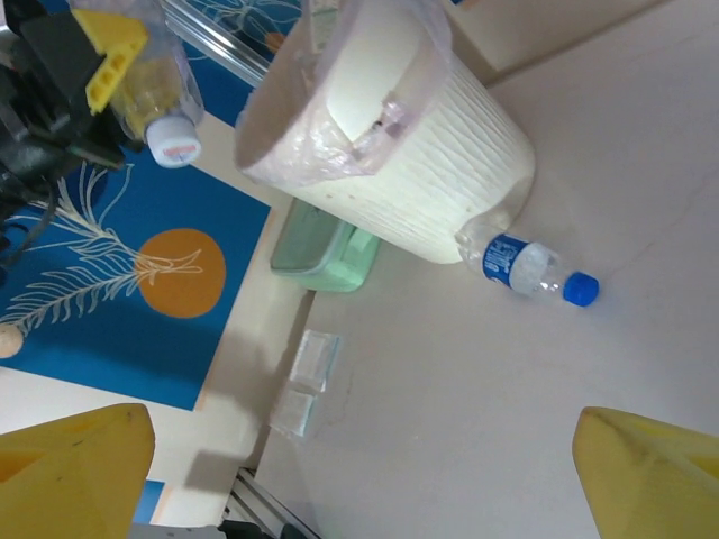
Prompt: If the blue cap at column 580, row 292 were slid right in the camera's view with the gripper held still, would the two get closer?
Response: No

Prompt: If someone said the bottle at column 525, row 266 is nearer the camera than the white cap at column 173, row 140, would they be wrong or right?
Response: Wrong

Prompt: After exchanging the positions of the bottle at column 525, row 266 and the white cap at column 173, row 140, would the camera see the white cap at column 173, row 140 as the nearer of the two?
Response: No

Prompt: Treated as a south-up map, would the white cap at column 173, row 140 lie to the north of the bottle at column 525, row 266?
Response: No

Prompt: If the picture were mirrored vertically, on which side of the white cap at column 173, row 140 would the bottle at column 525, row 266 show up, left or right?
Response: Right

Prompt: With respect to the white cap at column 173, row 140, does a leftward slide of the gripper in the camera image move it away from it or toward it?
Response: Toward it

